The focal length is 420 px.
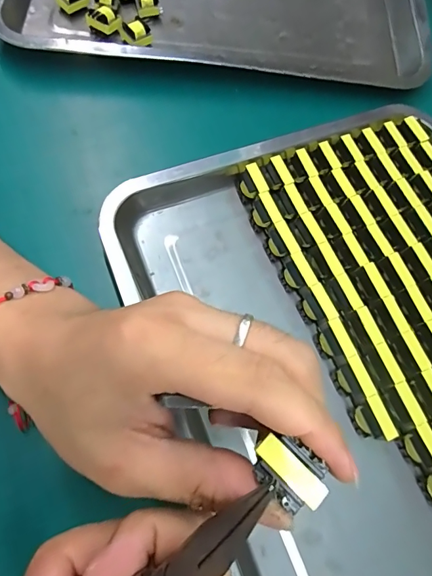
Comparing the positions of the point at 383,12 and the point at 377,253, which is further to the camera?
the point at 383,12

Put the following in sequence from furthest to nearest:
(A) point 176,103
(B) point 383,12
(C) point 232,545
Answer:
(B) point 383,12
(A) point 176,103
(C) point 232,545

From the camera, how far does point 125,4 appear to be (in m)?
0.358

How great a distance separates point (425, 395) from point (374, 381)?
0.032 meters

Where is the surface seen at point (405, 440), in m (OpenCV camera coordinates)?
(0.115, 0.090, 0.272)

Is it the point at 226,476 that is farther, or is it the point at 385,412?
the point at 385,412

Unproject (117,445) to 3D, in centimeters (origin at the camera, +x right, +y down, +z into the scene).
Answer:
(-3.5, 5.4, 15.5)

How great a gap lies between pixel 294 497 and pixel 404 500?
0.162m

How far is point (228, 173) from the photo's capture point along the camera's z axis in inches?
12.06

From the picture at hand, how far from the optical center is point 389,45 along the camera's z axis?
0.374 m

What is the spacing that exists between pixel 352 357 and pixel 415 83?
0.252m

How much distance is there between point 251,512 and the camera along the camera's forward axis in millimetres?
141

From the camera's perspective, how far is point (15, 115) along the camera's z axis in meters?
0.323

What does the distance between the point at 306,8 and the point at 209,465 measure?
41.6cm

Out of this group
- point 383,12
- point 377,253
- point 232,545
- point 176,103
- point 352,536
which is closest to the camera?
point 232,545

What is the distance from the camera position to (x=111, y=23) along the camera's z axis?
327 millimetres

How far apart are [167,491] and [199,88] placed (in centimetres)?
28.7

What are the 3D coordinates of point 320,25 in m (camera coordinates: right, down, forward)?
(0.102, -0.254, 0.376)

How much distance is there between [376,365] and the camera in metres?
0.269

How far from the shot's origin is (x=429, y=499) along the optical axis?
0.888 ft

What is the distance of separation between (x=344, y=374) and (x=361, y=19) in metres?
0.340

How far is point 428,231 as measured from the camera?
303mm

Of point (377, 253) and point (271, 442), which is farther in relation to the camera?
point (377, 253)
